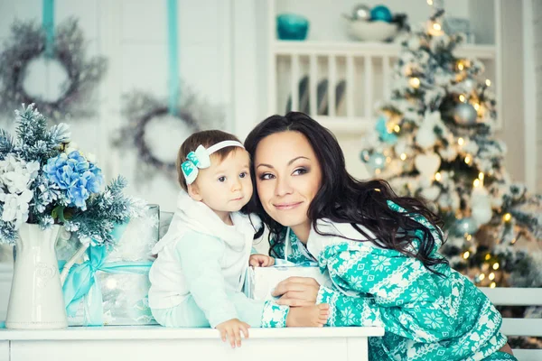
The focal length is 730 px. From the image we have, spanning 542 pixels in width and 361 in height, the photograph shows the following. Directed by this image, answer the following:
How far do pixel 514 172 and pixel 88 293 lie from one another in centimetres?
339

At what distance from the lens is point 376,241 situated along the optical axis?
5.55ft

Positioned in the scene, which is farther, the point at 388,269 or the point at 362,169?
the point at 362,169

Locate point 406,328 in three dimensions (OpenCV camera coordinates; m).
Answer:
(0.30, 0.32, 1.61)

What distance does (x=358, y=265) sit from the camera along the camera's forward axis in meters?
1.63

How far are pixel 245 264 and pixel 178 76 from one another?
2.75m

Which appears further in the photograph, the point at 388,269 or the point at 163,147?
the point at 163,147

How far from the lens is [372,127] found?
3.79m

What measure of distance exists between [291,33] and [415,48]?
3.05 ft

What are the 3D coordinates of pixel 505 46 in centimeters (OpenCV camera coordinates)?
(144, -82, 450)

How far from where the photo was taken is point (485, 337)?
177 centimetres

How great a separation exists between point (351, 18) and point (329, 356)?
331cm

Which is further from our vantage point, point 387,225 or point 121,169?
point 121,169

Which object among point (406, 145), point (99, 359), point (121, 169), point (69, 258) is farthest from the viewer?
point (121, 169)

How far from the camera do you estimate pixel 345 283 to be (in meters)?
1.68

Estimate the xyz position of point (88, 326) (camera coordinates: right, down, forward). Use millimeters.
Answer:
(-411, 328, 1647)

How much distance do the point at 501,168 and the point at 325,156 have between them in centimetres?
209

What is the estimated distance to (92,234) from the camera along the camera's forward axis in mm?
1592

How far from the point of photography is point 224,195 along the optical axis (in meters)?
1.72

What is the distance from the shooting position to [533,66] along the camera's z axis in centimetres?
446

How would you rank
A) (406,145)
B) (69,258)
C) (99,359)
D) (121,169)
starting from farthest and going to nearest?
(121,169) > (406,145) > (69,258) > (99,359)

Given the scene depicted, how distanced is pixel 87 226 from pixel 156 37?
2915 millimetres

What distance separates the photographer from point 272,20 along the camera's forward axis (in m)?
4.25
